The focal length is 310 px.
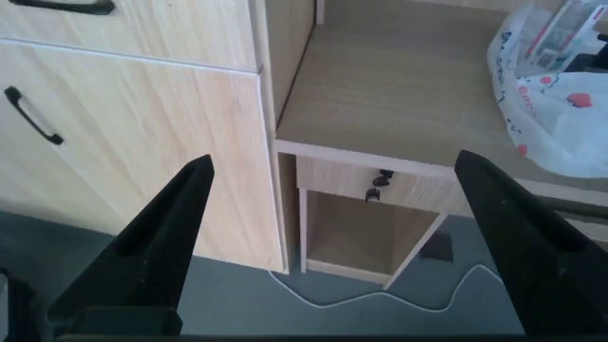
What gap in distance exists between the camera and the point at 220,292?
1017 mm

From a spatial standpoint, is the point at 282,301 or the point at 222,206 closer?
the point at 222,206

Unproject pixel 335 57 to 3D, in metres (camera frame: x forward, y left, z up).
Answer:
(0.575, -0.056, 0.232)

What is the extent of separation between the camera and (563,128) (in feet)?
1.291

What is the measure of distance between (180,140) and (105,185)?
0.316 meters

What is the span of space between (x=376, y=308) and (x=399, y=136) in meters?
0.718

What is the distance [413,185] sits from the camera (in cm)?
50.7

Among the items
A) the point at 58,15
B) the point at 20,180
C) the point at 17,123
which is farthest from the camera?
the point at 20,180

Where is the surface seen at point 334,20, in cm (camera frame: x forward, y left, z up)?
(64.6, -6.1, 34.0)

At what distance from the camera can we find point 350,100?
0.512 m

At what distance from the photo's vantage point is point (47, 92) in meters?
0.474

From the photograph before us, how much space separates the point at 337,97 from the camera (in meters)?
0.514

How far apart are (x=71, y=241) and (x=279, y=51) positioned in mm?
1104

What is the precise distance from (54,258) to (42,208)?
0.850ft

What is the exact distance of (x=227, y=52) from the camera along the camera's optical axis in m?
0.358

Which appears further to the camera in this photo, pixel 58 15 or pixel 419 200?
pixel 419 200

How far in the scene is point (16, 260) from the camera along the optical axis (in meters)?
1.055

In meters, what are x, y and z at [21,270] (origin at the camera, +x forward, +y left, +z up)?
(1.036, 0.940, -0.283)

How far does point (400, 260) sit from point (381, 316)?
0.844 feet

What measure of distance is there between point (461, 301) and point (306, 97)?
2.927 feet

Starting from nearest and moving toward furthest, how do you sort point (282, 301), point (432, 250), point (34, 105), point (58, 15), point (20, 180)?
1. point (58, 15)
2. point (34, 105)
3. point (20, 180)
4. point (282, 301)
5. point (432, 250)

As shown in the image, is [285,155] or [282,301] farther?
[282,301]

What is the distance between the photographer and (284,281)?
3.417ft
